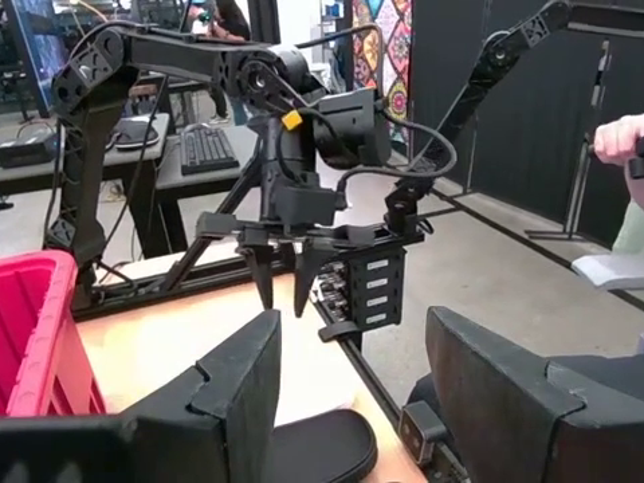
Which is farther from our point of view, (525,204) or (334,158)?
(525,204)

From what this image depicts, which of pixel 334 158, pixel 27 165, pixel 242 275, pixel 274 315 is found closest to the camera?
pixel 274 315

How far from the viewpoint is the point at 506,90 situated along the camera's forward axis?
9.270 feet

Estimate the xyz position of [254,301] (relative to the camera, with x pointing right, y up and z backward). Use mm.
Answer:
(-115, -101, -729)

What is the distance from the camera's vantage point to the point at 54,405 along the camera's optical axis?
339 millimetres

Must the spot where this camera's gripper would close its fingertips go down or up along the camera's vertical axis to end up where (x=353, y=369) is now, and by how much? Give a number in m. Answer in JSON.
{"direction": "down", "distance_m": 0.150}

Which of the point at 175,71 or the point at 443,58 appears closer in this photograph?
the point at 175,71

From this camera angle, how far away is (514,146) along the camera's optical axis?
2.901 meters

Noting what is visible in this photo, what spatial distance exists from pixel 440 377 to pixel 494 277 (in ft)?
7.903

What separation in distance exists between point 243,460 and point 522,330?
2108 millimetres

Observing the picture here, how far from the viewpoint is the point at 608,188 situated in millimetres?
2376

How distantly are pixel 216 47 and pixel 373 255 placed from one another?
1.700ft

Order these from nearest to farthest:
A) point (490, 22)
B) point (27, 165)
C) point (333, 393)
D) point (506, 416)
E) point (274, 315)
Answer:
point (506, 416)
point (274, 315)
point (333, 393)
point (27, 165)
point (490, 22)

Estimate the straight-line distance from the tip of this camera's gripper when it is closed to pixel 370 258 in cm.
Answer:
74.8

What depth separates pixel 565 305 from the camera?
2.085 meters

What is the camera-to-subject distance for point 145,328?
2.222ft

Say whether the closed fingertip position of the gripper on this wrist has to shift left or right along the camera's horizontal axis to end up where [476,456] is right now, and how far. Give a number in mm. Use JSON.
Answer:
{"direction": "right", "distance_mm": 21}

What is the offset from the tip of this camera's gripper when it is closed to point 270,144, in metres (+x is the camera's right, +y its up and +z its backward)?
(-0.059, 0.117, -0.322)

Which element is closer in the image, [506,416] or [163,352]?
[506,416]

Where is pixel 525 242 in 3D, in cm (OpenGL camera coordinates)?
(123.3, -0.5, -265.9)

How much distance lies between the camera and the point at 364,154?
0.416 metres

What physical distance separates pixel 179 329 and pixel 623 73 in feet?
8.131

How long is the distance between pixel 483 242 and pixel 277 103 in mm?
2510

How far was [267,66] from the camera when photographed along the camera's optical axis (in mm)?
400

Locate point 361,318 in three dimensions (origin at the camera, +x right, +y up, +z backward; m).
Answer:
(0.081, -0.160, -0.899)

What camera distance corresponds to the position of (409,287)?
2292mm

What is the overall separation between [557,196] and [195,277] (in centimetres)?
259.4
